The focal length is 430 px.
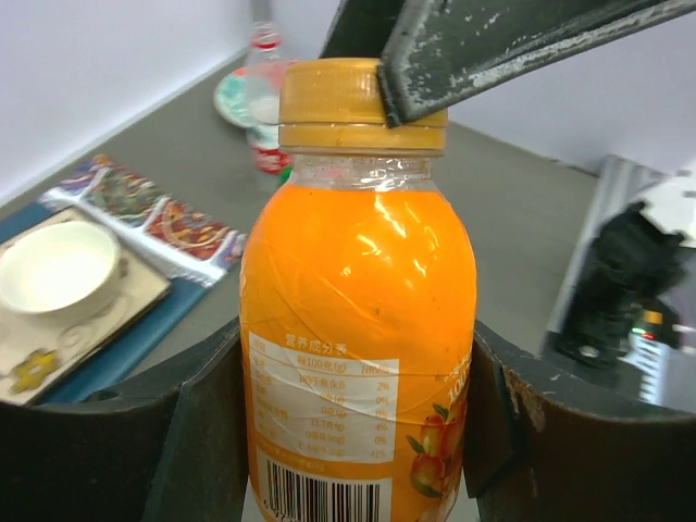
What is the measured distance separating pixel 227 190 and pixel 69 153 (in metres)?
0.27

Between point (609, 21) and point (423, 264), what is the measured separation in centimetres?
6.2

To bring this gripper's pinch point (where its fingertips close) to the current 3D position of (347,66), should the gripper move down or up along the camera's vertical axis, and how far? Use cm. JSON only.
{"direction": "up", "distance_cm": 5.8}

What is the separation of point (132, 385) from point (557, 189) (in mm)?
696

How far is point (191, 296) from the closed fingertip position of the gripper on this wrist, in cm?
40.0

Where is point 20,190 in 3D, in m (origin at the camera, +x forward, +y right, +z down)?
(0.604, -0.480, -0.102)

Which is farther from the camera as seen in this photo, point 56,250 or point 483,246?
point 483,246

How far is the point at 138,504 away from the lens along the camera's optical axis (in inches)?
2.69

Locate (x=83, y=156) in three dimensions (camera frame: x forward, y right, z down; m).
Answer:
(0.650, -0.418, -0.163)

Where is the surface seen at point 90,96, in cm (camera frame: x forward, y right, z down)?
(65.4, -40.9, -25.8)

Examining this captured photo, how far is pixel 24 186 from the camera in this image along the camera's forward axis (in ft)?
2.00

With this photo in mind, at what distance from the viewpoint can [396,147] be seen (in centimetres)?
8.8

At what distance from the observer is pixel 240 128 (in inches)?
27.73

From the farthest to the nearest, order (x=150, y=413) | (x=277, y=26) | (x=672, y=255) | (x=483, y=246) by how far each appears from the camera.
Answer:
1. (x=277, y=26)
2. (x=483, y=246)
3. (x=672, y=255)
4. (x=150, y=413)

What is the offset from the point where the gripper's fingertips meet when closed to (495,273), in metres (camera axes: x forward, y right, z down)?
(0.407, 0.185, -0.004)

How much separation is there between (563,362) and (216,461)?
472 millimetres

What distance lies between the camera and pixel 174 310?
487mm

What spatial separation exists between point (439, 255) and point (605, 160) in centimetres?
76.8

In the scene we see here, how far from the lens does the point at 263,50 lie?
18.13 inches

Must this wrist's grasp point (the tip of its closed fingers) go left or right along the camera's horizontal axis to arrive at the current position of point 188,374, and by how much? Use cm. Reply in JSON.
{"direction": "left", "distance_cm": 3.5}

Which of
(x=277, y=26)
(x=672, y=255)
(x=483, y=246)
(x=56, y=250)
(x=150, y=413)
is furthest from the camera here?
(x=277, y=26)

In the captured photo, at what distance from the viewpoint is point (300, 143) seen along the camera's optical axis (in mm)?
91

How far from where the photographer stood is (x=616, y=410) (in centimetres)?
6.2

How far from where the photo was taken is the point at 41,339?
0.45 metres

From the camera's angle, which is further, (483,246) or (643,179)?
(643,179)

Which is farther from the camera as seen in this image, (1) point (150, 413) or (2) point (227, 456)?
(2) point (227, 456)

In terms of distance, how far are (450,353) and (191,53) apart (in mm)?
866
